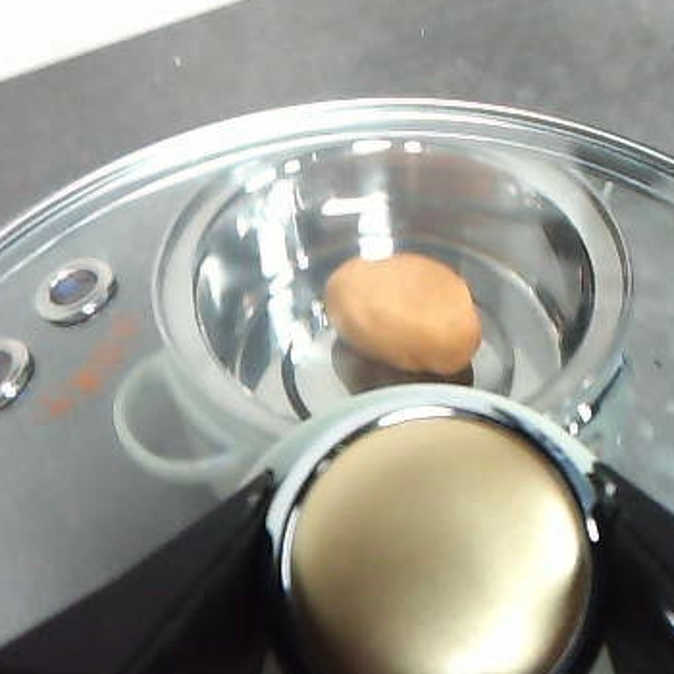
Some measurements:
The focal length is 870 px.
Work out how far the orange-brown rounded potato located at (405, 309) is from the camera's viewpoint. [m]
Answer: 0.455 m
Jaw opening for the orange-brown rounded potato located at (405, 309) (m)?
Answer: 0.083 m
